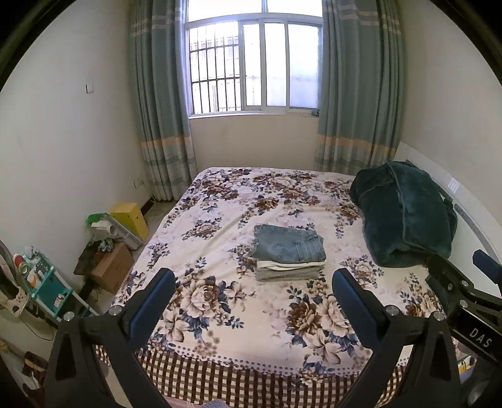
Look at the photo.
### How much does the denim shorts seen at (278, 244) measure along its longest side (centimeters)?
30.9 centimeters

### I want to know how far the denim shorts seen at (278, 244) is from the camera. Measure in centimeters.
83.9 centimeters

### Which object, the floral bed cover seen at (236, 339) or the dark green blanket seen at (410, 224), has more distance to the camera?
the dark green blanket

